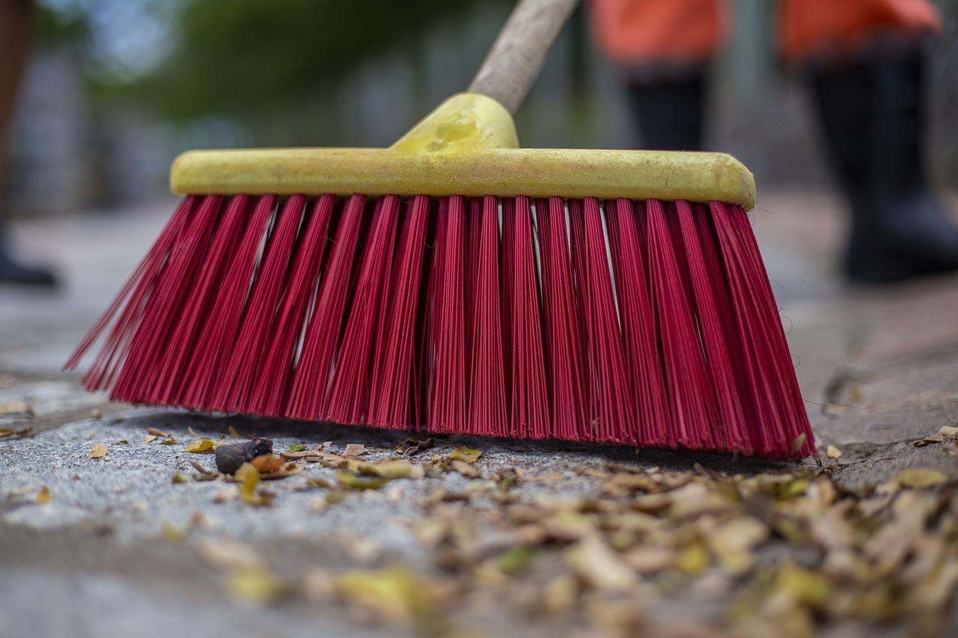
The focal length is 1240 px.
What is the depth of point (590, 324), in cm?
61.3
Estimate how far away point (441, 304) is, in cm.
63.6
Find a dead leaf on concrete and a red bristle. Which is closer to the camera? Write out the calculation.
Dead leaf on concrete: pixel (391, 595), depth: about 44.6 cm
Red bristle: pixel (465, 321), depth: about 63.1 cm
Compare the depths: 44.6 < 63.1
Closer: dead leaf on concrete
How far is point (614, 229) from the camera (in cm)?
63.0
